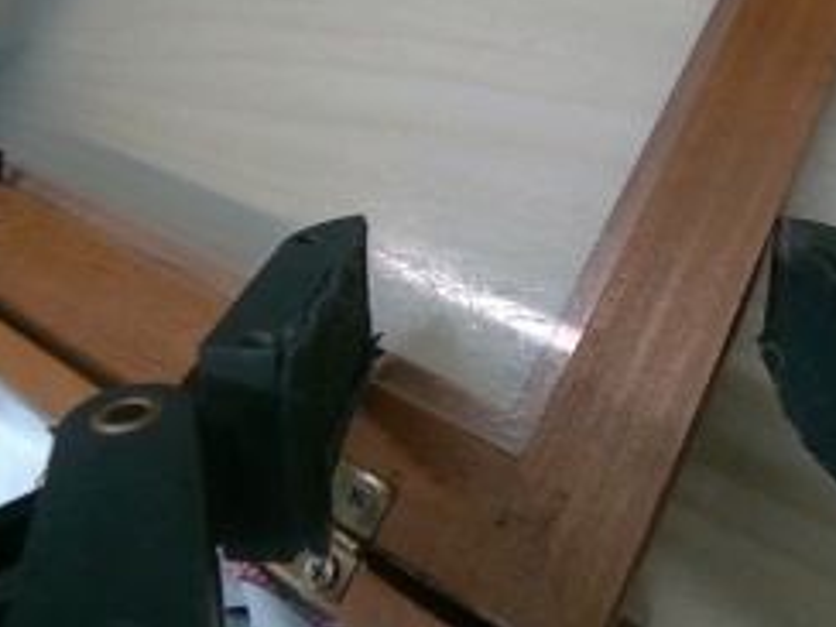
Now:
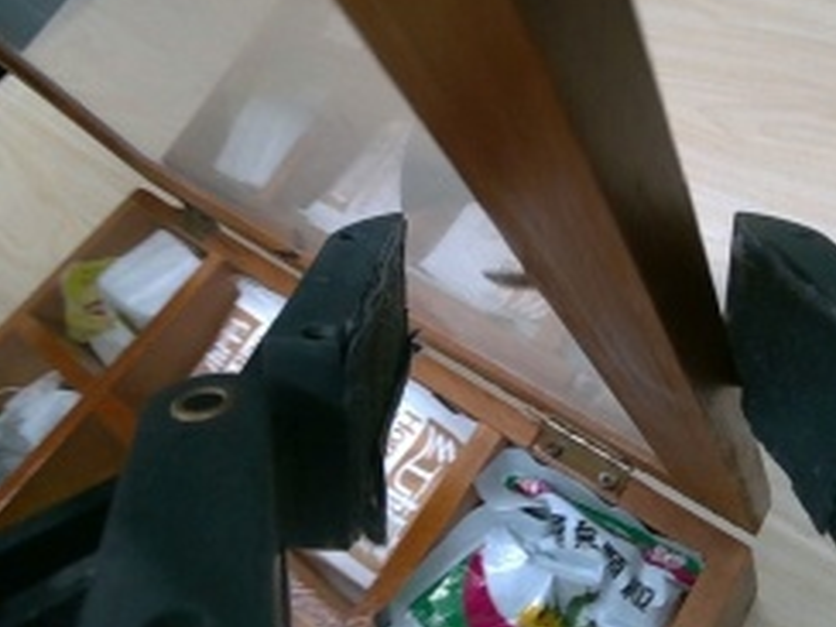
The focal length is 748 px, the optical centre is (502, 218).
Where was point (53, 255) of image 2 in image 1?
out of view
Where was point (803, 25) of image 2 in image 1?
out of view
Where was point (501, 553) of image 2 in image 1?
out of view
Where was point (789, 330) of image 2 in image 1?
on the gripper
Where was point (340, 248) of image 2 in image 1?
on the gripper
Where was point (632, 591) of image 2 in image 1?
out of view
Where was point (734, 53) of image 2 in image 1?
out of view
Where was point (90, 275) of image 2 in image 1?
out of view
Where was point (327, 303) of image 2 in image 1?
on the gripper
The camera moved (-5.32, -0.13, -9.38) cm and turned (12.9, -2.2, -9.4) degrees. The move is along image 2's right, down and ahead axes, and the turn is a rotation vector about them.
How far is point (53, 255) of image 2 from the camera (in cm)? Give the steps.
Match in image 1: out of view, so can't triangulate
Depth by eye ≈ 37.2 cm
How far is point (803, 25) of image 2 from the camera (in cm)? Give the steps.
Match in image 1: out of view, so can't triangulate
Depth by eye ≈ 31.1 cm
